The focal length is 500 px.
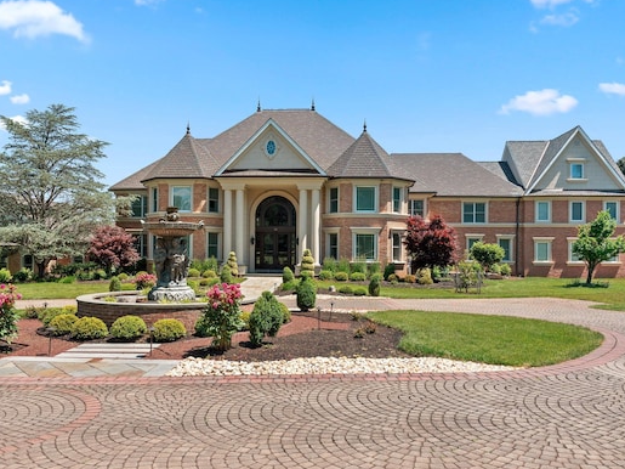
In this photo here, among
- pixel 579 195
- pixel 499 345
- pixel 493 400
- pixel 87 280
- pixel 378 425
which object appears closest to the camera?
pixel 378 425

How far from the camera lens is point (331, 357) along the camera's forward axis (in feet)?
34.7

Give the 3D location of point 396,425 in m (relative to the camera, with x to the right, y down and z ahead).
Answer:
(1.06, 2.43, 6.40)

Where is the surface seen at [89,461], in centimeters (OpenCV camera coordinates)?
(-240, 244, 527)

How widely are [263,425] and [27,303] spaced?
17838 millimetres

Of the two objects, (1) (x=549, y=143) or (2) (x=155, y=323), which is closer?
(2) (x=155, y=323)

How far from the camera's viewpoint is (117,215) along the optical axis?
34.8 m

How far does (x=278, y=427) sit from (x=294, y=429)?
22 centimetres

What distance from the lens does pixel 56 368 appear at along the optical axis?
9.47 meters

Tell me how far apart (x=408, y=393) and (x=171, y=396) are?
3712 mm

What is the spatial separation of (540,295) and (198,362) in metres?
19.1

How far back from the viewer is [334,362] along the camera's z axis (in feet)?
33.3

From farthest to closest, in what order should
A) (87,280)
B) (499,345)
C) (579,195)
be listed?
(579,195) > (87,280) > (499,345)

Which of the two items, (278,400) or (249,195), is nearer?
(278,400)

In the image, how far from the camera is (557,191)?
37674mm

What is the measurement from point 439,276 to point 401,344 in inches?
832

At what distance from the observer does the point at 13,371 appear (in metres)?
9.29

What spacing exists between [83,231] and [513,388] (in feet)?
101

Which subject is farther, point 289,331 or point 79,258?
point 79,258

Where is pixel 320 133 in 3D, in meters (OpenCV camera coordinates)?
(0.63, -7.74, 38.03)

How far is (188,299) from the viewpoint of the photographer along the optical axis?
590 inches

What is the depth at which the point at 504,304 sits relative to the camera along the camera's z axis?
68.1 ft

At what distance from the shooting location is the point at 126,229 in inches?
1439
